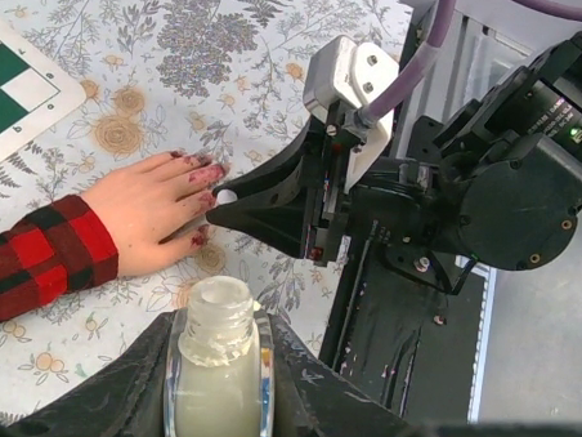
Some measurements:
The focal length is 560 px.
What depth would a depth sensor at the camera report for the spot at pixel (175, 19)?
1: 28.6 cm
2: 20.0 cm
3: 58.7 cm
4: 41.0 cm
3
Quick one: the spot at pixel (137, 194) nearer the lens than the spot at pixel (469, 289)?
1: No
2: Yes
2
How much distance separates the camera from the spot at pixel (514, 217)?
1: 124.5 cm
2: 29.0 cm
3: 60.1 cm
2
